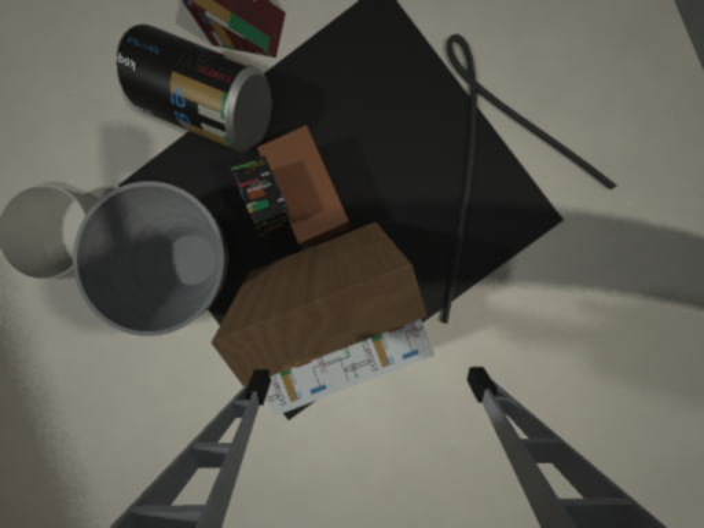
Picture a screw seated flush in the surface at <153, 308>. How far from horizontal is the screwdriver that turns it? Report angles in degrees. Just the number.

32

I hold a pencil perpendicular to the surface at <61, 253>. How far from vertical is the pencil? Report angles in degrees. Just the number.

0

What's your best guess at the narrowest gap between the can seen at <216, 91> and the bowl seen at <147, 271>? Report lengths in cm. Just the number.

5.8

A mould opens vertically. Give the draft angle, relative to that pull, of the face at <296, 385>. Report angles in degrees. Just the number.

90

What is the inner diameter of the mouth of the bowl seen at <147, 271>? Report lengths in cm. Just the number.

12.6

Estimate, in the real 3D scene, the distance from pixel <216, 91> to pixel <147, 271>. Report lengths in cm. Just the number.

18.9

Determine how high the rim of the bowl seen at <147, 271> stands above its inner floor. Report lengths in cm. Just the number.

6.0

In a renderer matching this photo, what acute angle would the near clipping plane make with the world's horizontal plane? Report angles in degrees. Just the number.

2

